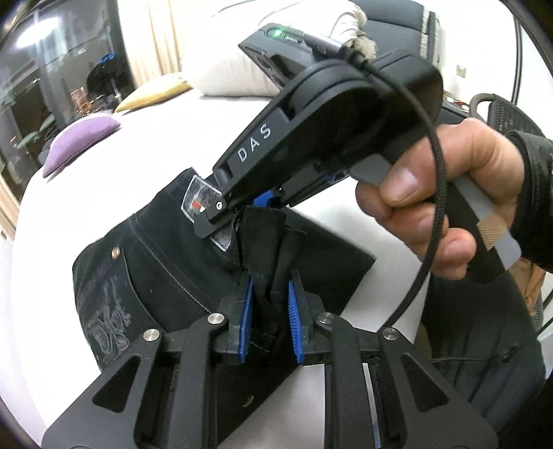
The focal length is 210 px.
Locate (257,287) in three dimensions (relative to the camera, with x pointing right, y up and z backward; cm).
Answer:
(-0.9, -3.3, -11.2)

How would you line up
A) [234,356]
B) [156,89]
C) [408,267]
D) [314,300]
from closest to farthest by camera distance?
[234,356] < [314,300] < [408,267] < [156,89]

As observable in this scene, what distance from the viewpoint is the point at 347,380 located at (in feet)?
0.150

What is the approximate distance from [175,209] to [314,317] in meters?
0.180

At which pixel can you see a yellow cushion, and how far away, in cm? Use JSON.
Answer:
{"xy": [151, 93], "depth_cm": 79.9}

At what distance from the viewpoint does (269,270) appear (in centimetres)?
11.2

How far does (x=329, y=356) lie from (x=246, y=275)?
0.204 feet

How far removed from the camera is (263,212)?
4.49 inches

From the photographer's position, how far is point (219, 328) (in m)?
0.070

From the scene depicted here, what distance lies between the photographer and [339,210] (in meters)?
0.274

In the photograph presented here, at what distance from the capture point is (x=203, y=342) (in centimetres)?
6.1

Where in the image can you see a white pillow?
(257,72)

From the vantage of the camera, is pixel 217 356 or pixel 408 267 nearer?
pixel 217 356

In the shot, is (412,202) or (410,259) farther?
(410,259)

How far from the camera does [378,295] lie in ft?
0.629

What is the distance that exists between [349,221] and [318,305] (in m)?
0.192

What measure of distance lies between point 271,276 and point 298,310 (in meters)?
0.033

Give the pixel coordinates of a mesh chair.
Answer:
(511, 114)

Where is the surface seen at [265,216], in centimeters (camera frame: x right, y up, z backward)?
(-0.4, 0.5, -11.4)

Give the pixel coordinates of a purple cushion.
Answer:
(81, 145)

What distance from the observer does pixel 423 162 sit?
0.229 ft
